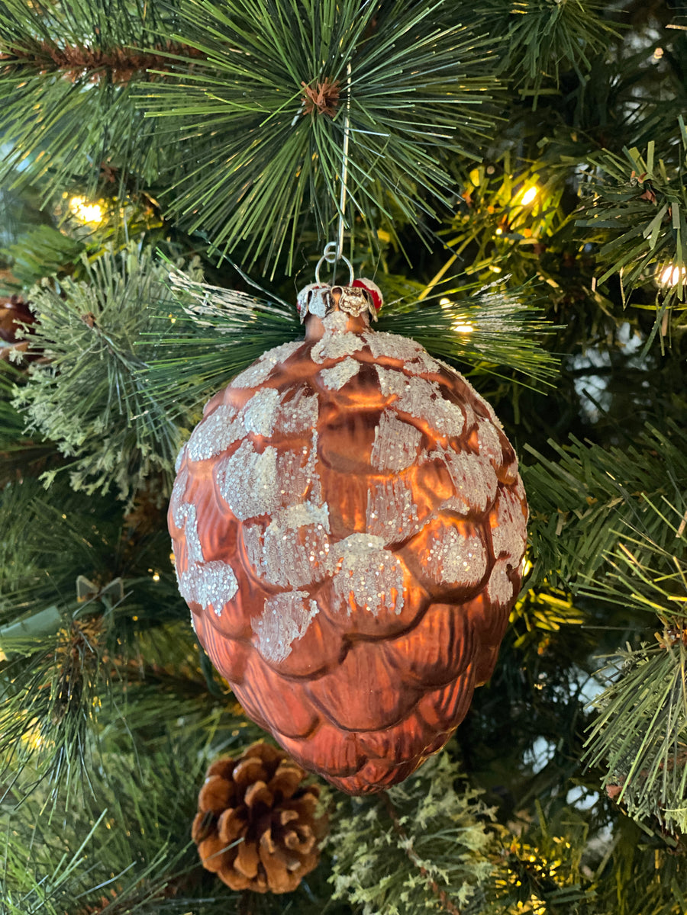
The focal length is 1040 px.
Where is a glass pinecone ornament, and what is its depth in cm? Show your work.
Position in the image: (352, 544)
Edges: (333, 287), (366, 792)
Span in the image = sqrt((366 - 333)^2 + (792 - 287)^2) = 506 px
True span ≈ 11.0 cm
Depth = focal length * true span / span in the image = 1040 * 11.0 / 506 = 22.6 cm
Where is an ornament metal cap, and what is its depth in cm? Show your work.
Position in the image: (338, 293)
Edges: (301, 290), (381, 296)
Span in the image = sqrt((381 - 301)^2 + (296 - 290)^2) = 80 px
True span ≈ 1.9 cm
Depth = focal length * true span / span in the image = 1040 * 1.9 / 80 = 24.7 cm
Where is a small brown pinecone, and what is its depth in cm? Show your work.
Position in the image: (259, 820)
Edges: (248, 747), (269, 890)
Span in the image = sqrt((269 - 248)^2 + (890 - 747)^2) = 145 px
True span ≈ 4.9 cm
Depth = focal length * true span / span in the image = 1040 * 4.9 / 145 = 35.1 cm
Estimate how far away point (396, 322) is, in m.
0.271
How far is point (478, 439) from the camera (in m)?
0.233
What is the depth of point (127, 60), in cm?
27.8
